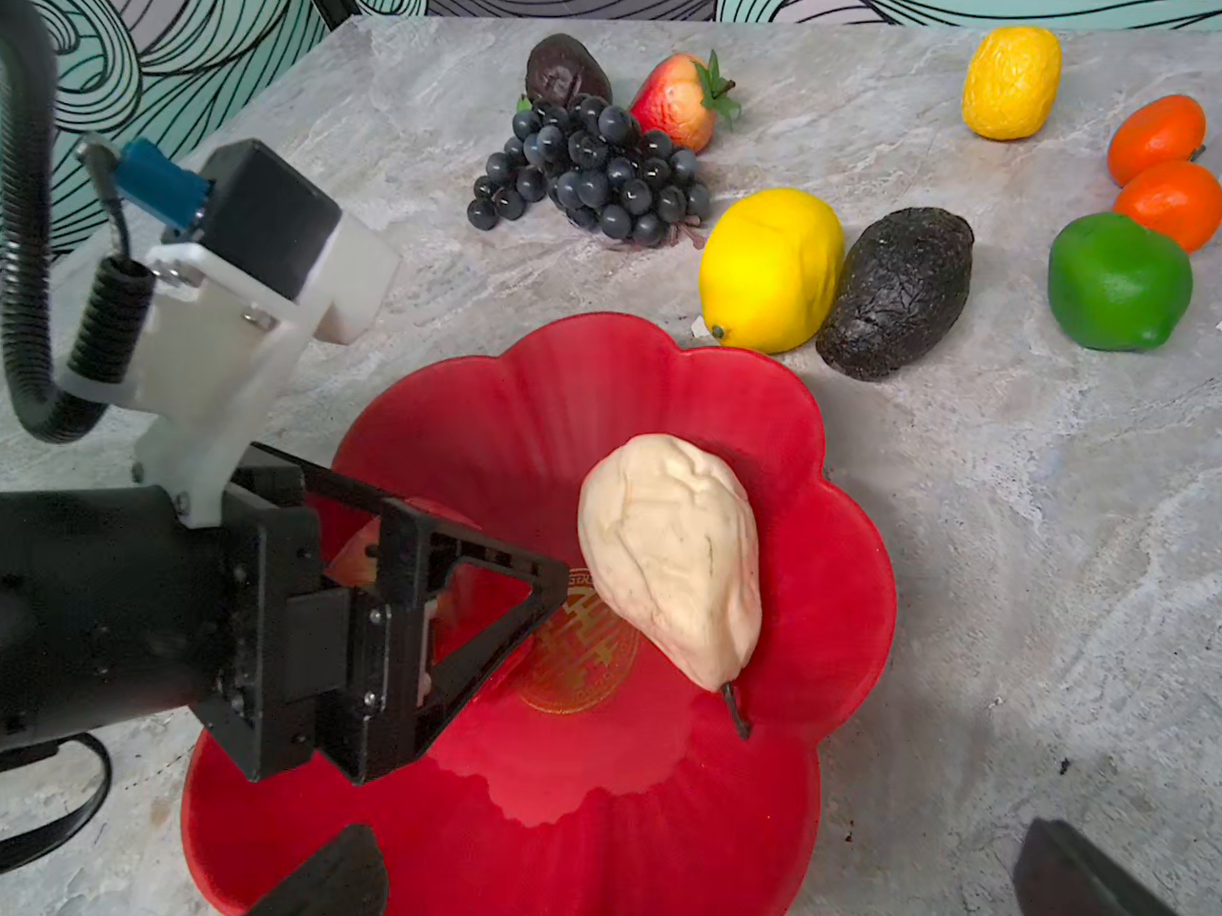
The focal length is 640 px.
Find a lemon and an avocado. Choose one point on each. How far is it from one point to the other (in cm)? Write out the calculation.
Lemon: pixel (771, 263), depth ≈ 29.4 cm
Avocado: pixel (905, 282), depth ≈ 27.9 cm
Offset across the image ≈ 5.7 cm
Depth offset = 29.4 − 27.9 = 1.5 cm
Distance = √(offset across the image² + depth offset²) = √(5.7² + 1.5²) = 5.9 cm
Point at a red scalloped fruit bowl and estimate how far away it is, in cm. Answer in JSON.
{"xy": [593, 839], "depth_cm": 22.4}
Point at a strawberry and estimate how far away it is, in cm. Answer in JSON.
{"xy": [682, 100], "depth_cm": 40.1}
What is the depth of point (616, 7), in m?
0.584
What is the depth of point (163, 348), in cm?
14.6
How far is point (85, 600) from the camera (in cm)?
14.2
